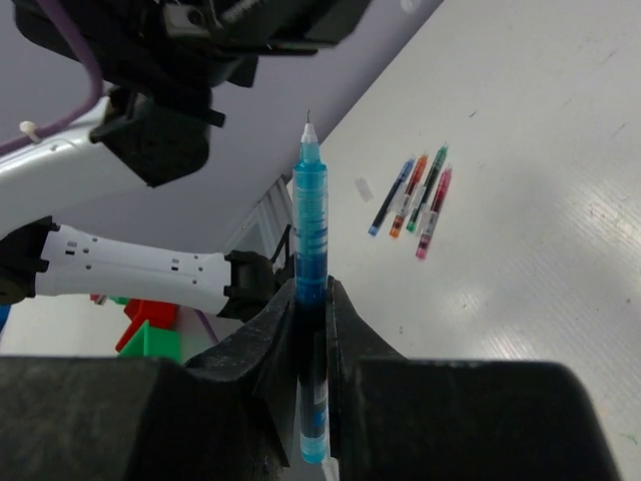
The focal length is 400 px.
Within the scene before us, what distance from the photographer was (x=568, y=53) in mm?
425

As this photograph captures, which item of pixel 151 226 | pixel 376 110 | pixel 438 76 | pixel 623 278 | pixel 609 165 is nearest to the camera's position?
pixel 623 278

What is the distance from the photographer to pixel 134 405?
3.3cm

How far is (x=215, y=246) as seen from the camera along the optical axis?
0.859 m

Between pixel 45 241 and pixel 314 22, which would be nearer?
pixel 314 22

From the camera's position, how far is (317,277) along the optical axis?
115 millimetres

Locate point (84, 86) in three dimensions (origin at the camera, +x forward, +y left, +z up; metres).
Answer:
(0.558, 0.349, 0.217)

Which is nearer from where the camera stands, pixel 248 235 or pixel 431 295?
pixel 431 295

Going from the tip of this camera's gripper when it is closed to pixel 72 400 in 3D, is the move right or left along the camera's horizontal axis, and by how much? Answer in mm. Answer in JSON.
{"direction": "left", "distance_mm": 16}

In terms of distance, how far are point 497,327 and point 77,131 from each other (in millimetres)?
394

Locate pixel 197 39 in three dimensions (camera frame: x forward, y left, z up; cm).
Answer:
(15.9, 5.3, 8.1)

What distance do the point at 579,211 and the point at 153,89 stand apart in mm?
372

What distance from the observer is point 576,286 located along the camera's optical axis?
347mm

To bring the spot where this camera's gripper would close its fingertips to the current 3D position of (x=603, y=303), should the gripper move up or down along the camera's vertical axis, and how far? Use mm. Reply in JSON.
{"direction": "down", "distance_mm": 36}

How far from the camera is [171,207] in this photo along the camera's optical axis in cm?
75.5

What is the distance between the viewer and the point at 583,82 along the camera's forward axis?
403 millimetres

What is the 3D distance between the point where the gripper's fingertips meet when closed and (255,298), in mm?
350

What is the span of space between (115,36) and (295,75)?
464mm

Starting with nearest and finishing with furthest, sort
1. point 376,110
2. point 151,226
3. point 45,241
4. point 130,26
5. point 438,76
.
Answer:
point 130,26
point 45,241
point 438,76
point 376,110
point 151,226

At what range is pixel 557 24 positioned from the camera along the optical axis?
0.447 metres

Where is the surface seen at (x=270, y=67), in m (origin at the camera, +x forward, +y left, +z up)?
(0.626, 0.092, 0.273)

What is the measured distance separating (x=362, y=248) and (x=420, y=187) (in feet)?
0.381

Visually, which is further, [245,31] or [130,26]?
[130,26]

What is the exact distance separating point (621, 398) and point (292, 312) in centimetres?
31.8

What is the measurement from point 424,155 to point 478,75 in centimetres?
12.2

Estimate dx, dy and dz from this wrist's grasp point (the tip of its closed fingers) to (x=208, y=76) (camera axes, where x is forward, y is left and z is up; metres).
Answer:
(0.098, 0.070, 0.121)

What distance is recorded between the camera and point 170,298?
18.01 inches
